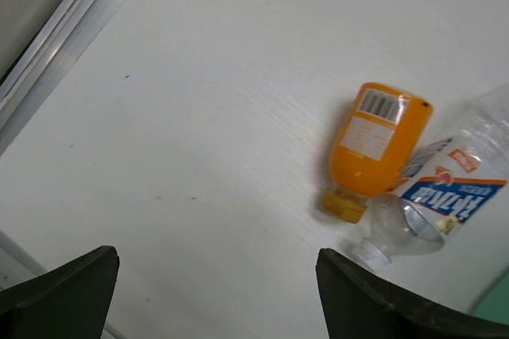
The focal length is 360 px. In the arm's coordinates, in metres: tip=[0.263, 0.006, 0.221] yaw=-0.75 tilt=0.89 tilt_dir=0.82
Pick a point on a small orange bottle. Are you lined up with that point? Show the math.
Small orange bottle: pixel (378, 137)
Going straight down, the gripper lands at: (222, 232)
Offset right in the image ~ 0.127 m
Offset up in the image ~ 0.080 m
Image right, in the arm's axes = (cos(yaw), sin(yaw)) = (cos(-0.75), sin(-0.75)) = (0.732, -0.682)
Image up, in the arm's axes = (-sin(yaw), cos(yaw)) = (0.682, 0.732)
Move = offset right * image right + offset up * image up = 0.127 * (0.732, -0.682) + 0.080 * (0.682, 0.732) = (0.148, -0.028) m
Goal = tip + move = (0.263, 0.006) + (0.148, -0.028) = (0.411, -0.022) m
Length of the move = sqrt(0.148**2 + (-0.028)**2) = 0.151 m
Lined up (within 0.02 m)? 0.151 >= 0.02, so no
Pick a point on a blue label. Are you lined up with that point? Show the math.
Blue label: pixel (458, 200)
Going straight down, the gripper lands at: (222, 232)
Offset right in the image ~ 0.192 m
Offset up in the image ~ 0.030 m
Image right, in the arm's axes = (cos(yaw), sin(yaw)) = (cos(-0.75), sin(-0.75)) = (0.732, -0.682)
Image up, in the arm's axes = (-sin(yaw), cos(yaw)) = (0.682, 0.732)
Move = offset right * image right + offset up * image up = 0.192 * (0.732, -0.682) + 0.030 * (0.682, 0.732) = (0.161, -0.109) m
Goal = tip + move = (0.263, 0.006) + (0.161, -0.109) = (0.424, -0.103) m
Length of the move = sqrt(0.161**2 + (-0.109)**2) = 0.194 m
Lined up (within 0.02 m)? 0.194 >= 0.02, so no
